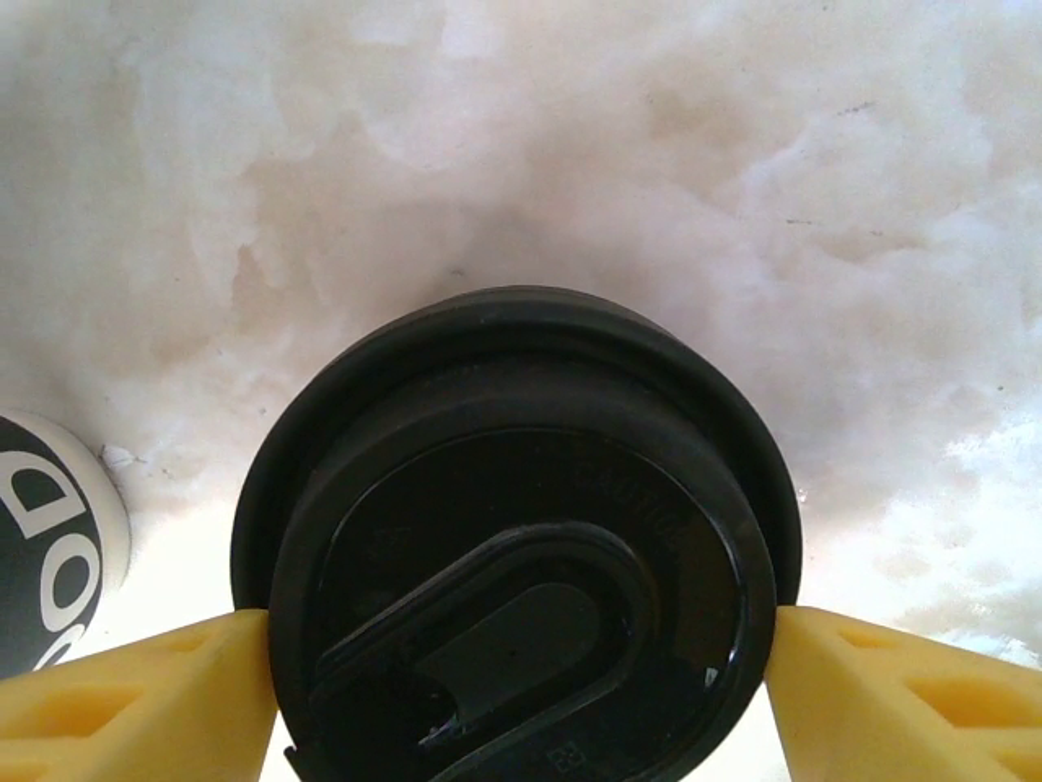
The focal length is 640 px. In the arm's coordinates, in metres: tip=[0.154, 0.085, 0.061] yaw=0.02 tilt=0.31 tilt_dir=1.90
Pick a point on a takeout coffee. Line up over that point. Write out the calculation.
Takeout coffee: pixel (521, 538)
Where the gripper would land: (525, 640)
Offset right in the picture ≈ 0.000 m
Offset up in the picture ≈ 0.018 m
Picture right, in the arm's axes = (cos(yaw), sin(yaw)) = (cos(0.02), sin(0.02)) = (1.000, 0.020)
Picture up, in the arm's axes = (-sin(yaw), cos(yaw)) = (-0.020, 1.000)
Move = offset right * picture right + offset up * picture up = 0.000 * (1.000, 0.020) + 0.018 * (-0.020, 1.000) = (0.000, 0.018) m
New position = tip + move = (0.154, 0.085) + (0.000, 0.018) = (0.154, 0.103) m
Length of the move = sqrt(0.000^2 + 0.018^2) = 0.018 m
Lined up before the move (within 0.02 m)? 0.018 < 0.02, so yes
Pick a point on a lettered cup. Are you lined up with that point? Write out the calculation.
Lettered cup: pixel (46, 546)
Where the gripper would land: (525, 640)
Offset right in the picture ≈ -0.098 m
Offset up in the picture ≈ 0.000 m
Picture right, in the arm's axes = (cos(yaw), sin(yaw)) = (cos(0.02), sin(0.02)) = (1.000, 0.020)
Picture up, in the arm's axes = (-sin(yaw), cos(yaw)) = (-0.020, 1.000)
Move = offset right * picture right + offset up * picture up = -0.098 * (1.000, 0.020) + 0.000 * (-0.020, 1.000) = (-0.098, -0.002) m
New position = tip + move = (0.154, 0.085) + (-0.098, -0.002) = (0.056, 0.083) m
Length of the move = sqrt((-0.098)^2 + (-0.002)^2) = 0.098 m
Lined up (within 0.02 m)? 0.098 >= 0.02, so no
